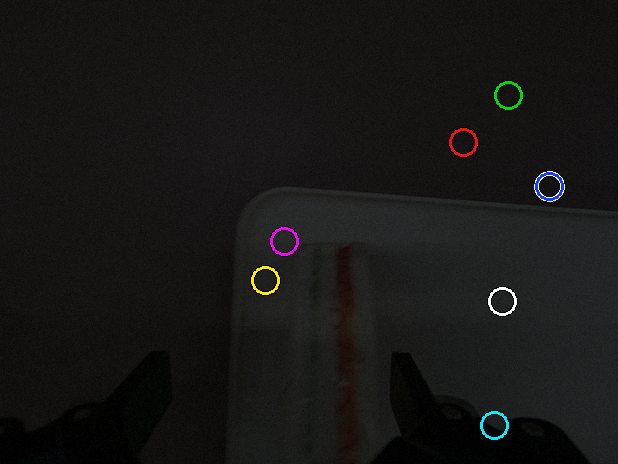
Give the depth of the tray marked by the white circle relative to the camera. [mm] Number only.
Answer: 283
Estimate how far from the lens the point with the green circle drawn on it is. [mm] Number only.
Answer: 270
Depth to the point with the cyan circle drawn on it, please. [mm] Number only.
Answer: 293
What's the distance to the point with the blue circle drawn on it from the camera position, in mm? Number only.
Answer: 277
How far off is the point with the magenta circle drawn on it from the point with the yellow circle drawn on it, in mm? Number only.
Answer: 33
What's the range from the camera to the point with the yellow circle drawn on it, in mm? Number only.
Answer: 278
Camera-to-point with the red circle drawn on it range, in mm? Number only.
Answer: 273
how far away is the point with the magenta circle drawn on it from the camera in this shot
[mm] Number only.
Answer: 275
